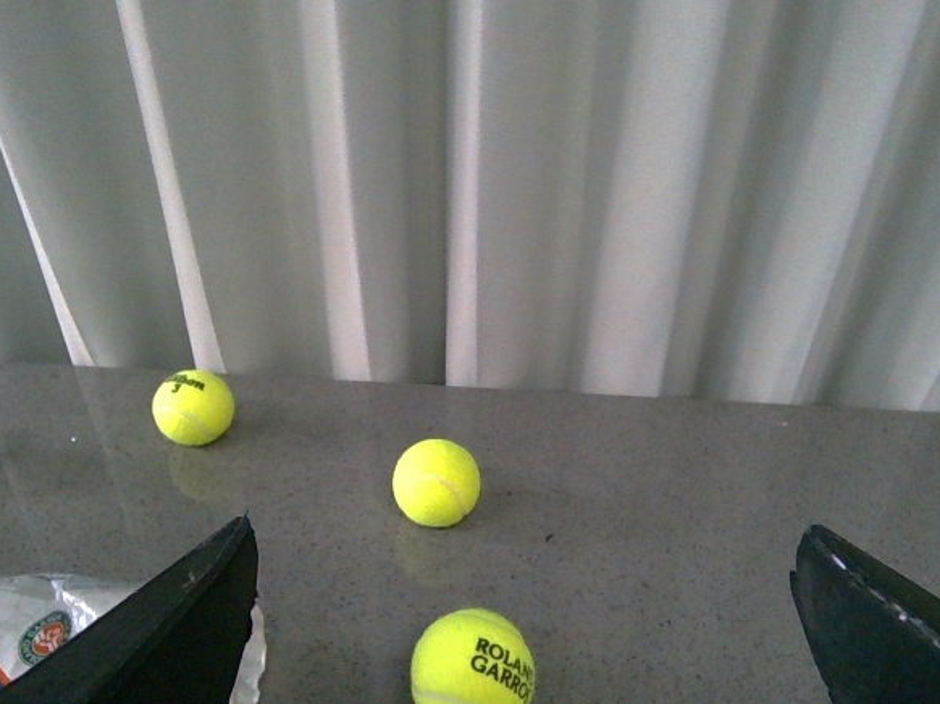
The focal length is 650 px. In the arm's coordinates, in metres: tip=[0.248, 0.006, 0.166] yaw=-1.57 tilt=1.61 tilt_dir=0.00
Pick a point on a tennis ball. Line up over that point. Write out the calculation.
Tennis ball: at (470, 661)
Going straight down, the gripper lands: below the image
Offset right in the image ≈ -0.008 m
Offset up in the image ≈ 0.148 m
Image right, in the arm's axes = (cos(yaw), sin(yaw)) = (cos(-1.57), sin(-1.57)) = (0.001, -1.000)
Image up, in the arm's axes = (-sin(yaw), cos(yaw)) = (1.000, 0.001)
Move = offset right × image right + offset up × image up = -0.008 × (0.001, -1.000) + 0.148 × (1.000, 0.001) = (0.148, 0.008) m
Target = tip + move = (0.248, 0.006) + (0.148, 0.008) = (0.396, 0.014) m
Length of the move = √(0.148² + 0.008²) = 0.148 m
Lined up before the move (within 0.02 m)? 0.148 ≥ 0.02, so no
